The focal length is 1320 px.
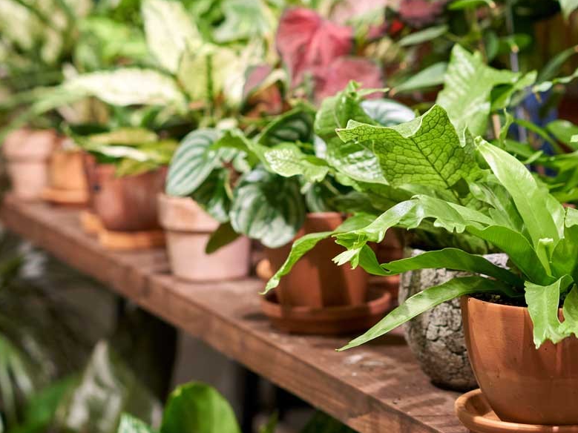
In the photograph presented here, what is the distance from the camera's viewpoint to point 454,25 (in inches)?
71.2

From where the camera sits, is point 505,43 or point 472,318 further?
point 505,43

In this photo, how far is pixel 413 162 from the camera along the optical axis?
1188 millimetres

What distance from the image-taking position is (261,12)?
1900 mm

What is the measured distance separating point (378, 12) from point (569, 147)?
322mm

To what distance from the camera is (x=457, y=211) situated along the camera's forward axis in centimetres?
114

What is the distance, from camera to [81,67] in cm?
231

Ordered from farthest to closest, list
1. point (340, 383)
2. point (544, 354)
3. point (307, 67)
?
point (307, 67) → point (340, 383) → point (544, 354)

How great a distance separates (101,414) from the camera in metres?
2.32

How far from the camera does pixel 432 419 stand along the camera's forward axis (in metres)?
1.26

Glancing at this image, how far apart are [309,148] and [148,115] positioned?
1.51ft

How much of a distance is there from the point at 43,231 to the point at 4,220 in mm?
279

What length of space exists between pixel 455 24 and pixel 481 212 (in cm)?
68

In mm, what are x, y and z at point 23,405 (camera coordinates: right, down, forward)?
(-539, 382, 2698)

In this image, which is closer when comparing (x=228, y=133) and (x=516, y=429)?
(x=516, y=429)

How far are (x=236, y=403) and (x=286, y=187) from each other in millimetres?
1604

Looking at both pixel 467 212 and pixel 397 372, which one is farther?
pixel 397 372

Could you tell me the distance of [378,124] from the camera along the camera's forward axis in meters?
1.22

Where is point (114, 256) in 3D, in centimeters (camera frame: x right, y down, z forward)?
(-27, 6, 205)

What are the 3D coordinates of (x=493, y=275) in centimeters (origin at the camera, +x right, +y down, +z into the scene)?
(18, 5, 116)

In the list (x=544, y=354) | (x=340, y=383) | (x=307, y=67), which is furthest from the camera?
(x=307, y=67)

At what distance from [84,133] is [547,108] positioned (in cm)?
74

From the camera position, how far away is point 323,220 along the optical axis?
1.57 metres
